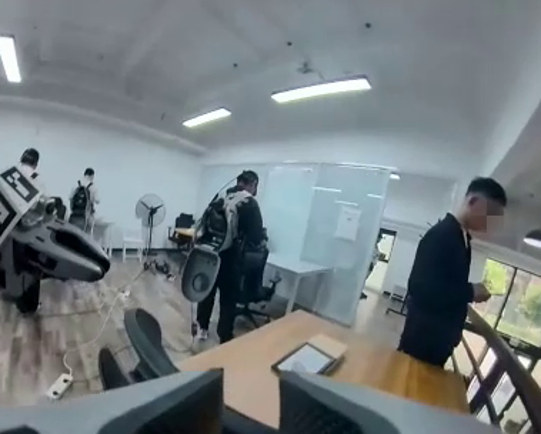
(1) Along the viewing direction, how far away is the surface at (364, 316) (cm)? Tell me briefly.
Solution: Looking through the camera, the surface at (364, 316) is about 348 cm away.
(2) whether the surface at (79, 163) is farther from the viewer than the surface at (390, 139)
Solution: Yep
(3) What is the depth value of the surface at (162, 321) (cm)? Tell me briefly.
Solution: Measured from the camera, the surface at (162, 321) is 213 cm away.
